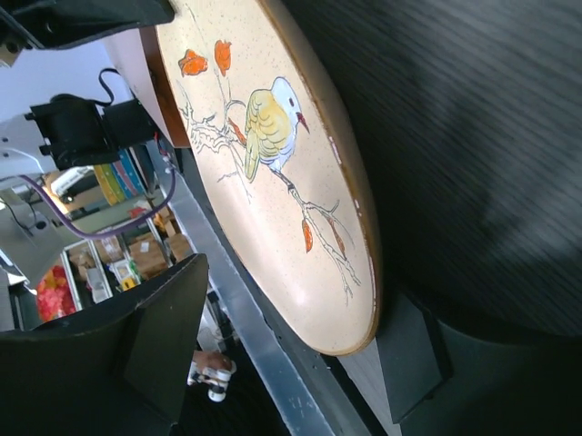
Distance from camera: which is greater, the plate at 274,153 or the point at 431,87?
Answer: the plate at 274,153
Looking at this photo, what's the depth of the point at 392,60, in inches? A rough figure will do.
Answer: 4 inches
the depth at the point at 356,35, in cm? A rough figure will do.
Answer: 11 centimeters
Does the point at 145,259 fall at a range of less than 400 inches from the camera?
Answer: yes
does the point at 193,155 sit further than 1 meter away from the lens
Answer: no
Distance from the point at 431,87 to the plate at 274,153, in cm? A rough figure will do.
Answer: 9 centimeters
